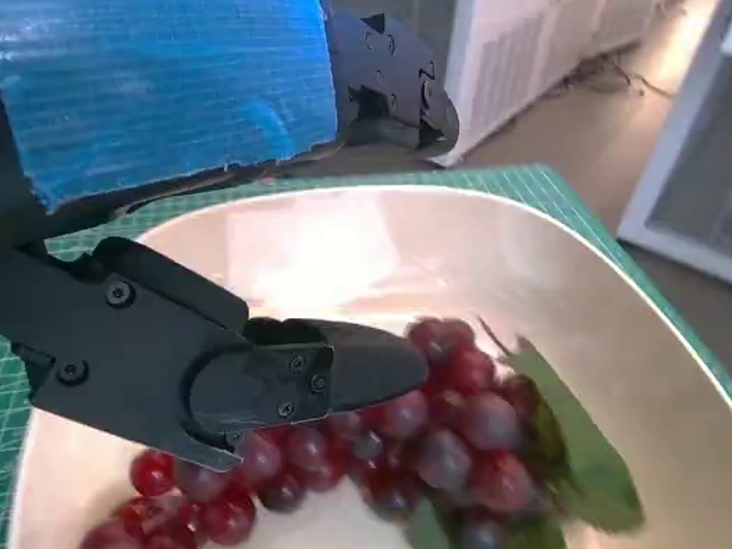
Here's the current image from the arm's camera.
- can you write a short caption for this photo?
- a black robot gripper reaches over a bunch of red grapes in a pale bowl.
- Work out whether pixel [729, 156] or the grapes near [458, 431] is the more distant one.
- Pixel [729, 156].
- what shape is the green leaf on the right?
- it's long and fairly flat, a bit like a wide strip.
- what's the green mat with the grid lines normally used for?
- protecting a surface while cutting
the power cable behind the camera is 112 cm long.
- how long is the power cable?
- 112 cm
- camera to pixel [614, 67] distance pls
- Approx. 256.4 centimetres.
